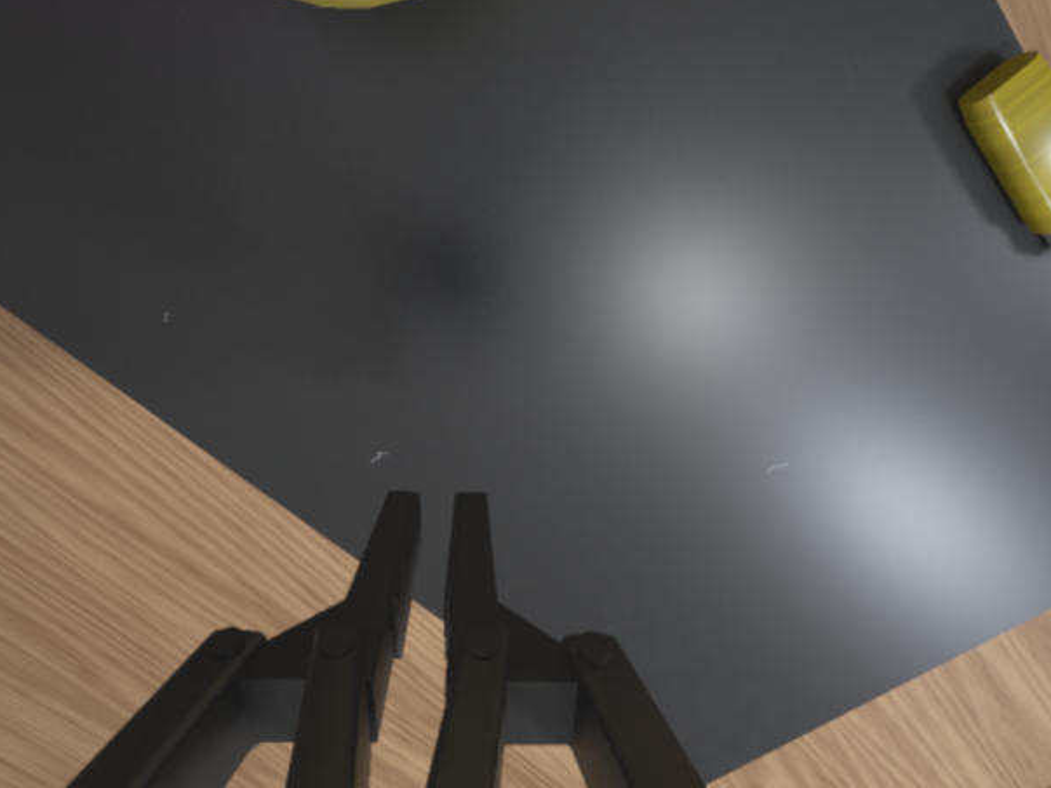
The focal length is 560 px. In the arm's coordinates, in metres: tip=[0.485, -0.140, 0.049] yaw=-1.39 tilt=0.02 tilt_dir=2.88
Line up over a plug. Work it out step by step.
Plug: pixel (1018, 133)
Spot straight below the gripper: (455, 404)
Gap right in the image ≈ 0.123 m
Gap up in the image ≈ 0.074 m
Image right, in the arm's axes = (cos(yaw), sin(yaw)) = (cos(-1.39), sin(-1.39)) = (0.180, -0.984)
Image up, in the arm's axes = (-sin(yaw), cos(yaw)) = (0.984, 0.180)
Move = gap right × image right + gap up × image up = 0.123 × (0.180, -0.984) + 0.074 × (0.984, 0.180) = (0.095, -0.108) m
Goal = tip + move = (0.485, -0.140) + (0.095, -0.108) = (0.580, -0.248) m
Length of the move = √(0.095² + (-0.108)²) = 0.144 m
Lined up to begin with (within 0.02 m)? 0.144 ≥ 0.02, so no
